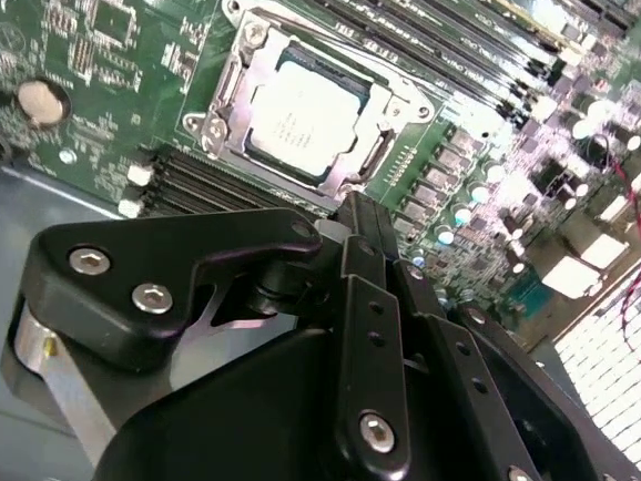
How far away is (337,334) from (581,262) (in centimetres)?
17.4

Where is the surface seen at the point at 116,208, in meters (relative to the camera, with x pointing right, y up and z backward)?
(-0.110, 0.017, -0.240)

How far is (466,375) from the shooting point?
8.6 centimetres

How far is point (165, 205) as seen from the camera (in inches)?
9.19

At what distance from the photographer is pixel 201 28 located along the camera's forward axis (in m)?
0.192

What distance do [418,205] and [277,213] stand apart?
0.401ft

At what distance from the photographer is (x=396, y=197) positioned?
22.8 cm

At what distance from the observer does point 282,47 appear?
187 millimetres

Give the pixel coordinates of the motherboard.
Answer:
[552,161]

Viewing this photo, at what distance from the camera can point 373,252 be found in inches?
4.90

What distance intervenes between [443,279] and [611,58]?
13.3 centimetres

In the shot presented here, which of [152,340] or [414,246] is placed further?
[414,246]

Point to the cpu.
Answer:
[303,113]

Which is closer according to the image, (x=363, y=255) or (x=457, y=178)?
(x=363, y=255)

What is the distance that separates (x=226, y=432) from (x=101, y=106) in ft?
0.652

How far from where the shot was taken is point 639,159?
0.200 m

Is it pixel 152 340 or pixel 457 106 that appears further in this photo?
pixel 457 106

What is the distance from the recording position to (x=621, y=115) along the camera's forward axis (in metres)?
0.199

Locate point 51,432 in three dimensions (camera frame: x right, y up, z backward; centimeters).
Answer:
(-8.6, -6.1, -14.0)
